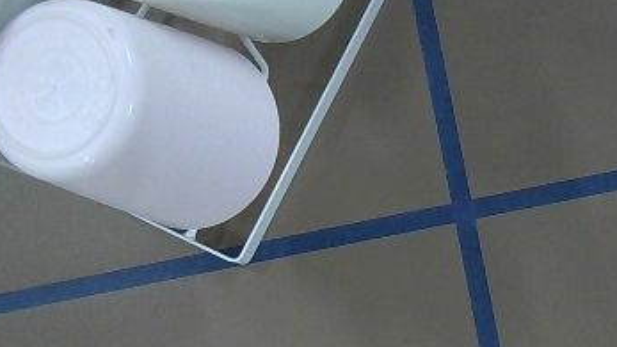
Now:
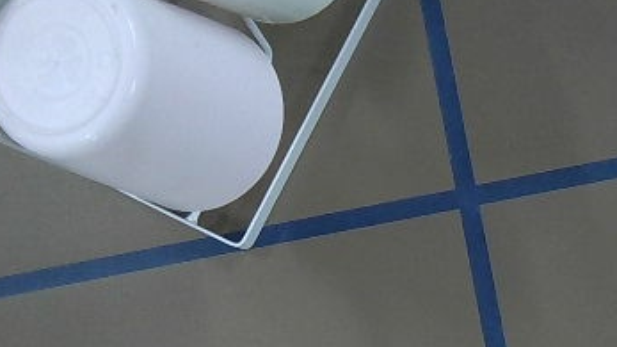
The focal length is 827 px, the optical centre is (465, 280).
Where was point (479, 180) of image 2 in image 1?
[475, 194]
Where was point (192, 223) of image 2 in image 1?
[190, 239]
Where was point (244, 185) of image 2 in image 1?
[242, 202]
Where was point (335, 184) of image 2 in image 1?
[332, 199]
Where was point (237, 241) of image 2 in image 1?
[235, 256]
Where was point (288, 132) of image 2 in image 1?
[285, 149]
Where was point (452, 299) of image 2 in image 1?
[449, 313]
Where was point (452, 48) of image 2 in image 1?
[447, 64]
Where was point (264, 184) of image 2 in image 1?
[261, 200]
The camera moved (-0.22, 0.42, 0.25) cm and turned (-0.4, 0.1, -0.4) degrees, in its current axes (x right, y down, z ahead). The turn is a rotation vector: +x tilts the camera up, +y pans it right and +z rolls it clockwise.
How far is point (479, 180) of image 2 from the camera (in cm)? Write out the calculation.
In image 1: (475, 194)
Lens distortion: small
Corrected for the turn = (475, 194) rotated by (0.4, -0.1, 0.4) degrees = (474, 188)
Parallax in y = 188 − 180 = 8 px, too small to triangulate
Depth ≈ 40.7 cm
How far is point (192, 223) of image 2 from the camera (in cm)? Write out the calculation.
In image 1: (190, 239)
Lens distortion: small
Corrected for the turn = (190, 239) rotated by (0.4, -0.1, 0.4) degrees = (189, 231)
Parallax in y = 231 − 223 = 8 px, too small to triangulate
Depth ≈ 40.7 cm
